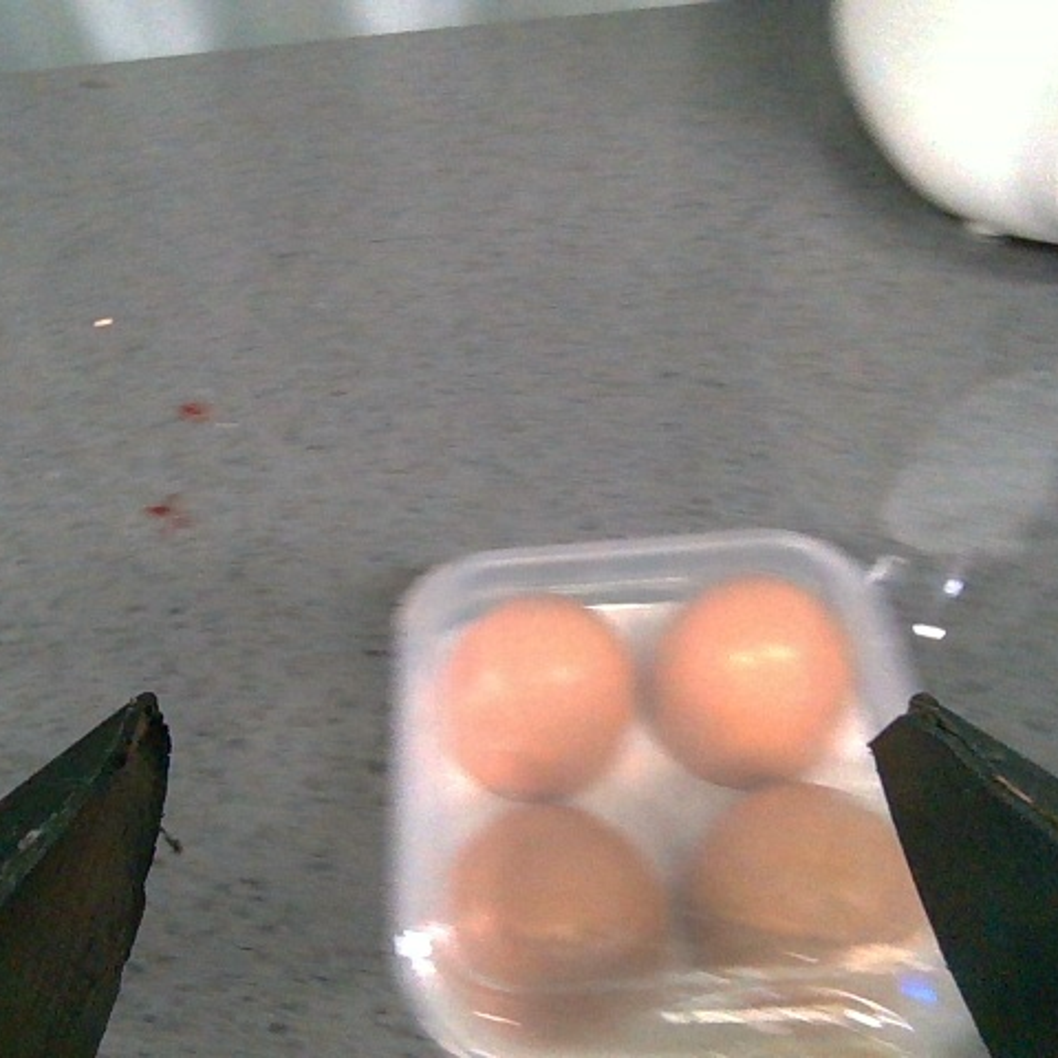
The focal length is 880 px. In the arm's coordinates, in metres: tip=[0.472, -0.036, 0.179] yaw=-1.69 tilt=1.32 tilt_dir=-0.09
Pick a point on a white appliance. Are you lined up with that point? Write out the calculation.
White appliance: pixel (1003, 104)
Going straight down, the gripper lands at: (537, 945)
Gap right in the picture ≈ 0.171 m
Gap up in the picture ≈ 0.245 m
Picture right, in the arm's axes = (cos(yaw), sin(yaw)) = (cos(-1.69), sin(-1.69)) = (-0.119, -0.993)
Picture up, in the arm's axes = (-sin(yaw), cos(yaw)) = (0.993, -0.119)
Move = gap right · picture right + gap up · picture up = 0.171 · (-0.119, -0.993) + 0.245 · (0.993, -0.119) = (0.223, -0.199) m
Target = tip + move = (0.472, -0.036) + (0.223, -0.199) = (0.695, -0.235) m
Length of the move = √(0.223² + (-0.199)²) = 0.299 m
Lined up (within 0.02 m)? 0.299 ≥ 0.02, so no
